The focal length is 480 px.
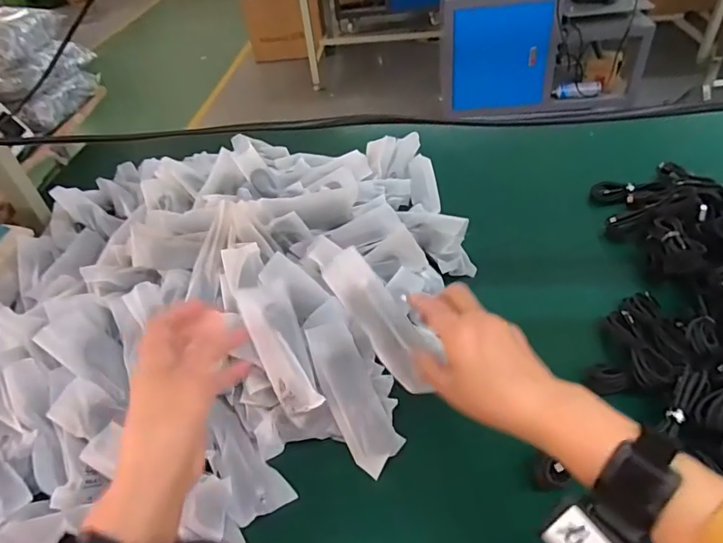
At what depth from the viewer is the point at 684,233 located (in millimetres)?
589

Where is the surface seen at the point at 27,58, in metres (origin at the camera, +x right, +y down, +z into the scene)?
(-0.609, -0.388, 0.873)

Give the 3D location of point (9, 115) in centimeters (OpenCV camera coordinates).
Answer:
(-63.3, -28.1, 86.2)

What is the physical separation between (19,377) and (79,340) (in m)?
0.066

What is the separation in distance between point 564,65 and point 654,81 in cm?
49.8

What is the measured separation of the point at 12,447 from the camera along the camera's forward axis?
1.535 ft

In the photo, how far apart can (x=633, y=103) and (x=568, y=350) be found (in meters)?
2.137

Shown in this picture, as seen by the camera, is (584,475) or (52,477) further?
(52,477)

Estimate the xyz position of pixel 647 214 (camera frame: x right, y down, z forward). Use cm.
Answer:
(39.1, -7.8, 65.5)

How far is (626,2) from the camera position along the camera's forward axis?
194.4 centimetres

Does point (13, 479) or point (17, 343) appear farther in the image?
point (17, 343)

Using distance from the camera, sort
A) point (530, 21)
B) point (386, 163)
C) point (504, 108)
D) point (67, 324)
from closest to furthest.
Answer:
point (67, 324) < point (386, 163) < point (530, 21) < point (504, 108)

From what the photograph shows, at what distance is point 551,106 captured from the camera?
219.8 cm

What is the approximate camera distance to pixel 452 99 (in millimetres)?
2285

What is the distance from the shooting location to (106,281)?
1.868ft

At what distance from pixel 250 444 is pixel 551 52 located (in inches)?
84.61

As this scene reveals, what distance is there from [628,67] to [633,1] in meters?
0.309

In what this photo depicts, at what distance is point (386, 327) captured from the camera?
17.14 inches

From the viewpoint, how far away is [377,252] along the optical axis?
578 mm

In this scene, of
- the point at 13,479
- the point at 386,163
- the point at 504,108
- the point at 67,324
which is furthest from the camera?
the point at 504,108

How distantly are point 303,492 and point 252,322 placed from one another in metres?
0.253

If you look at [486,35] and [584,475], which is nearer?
[584,475]

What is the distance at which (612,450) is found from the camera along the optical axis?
296 mm
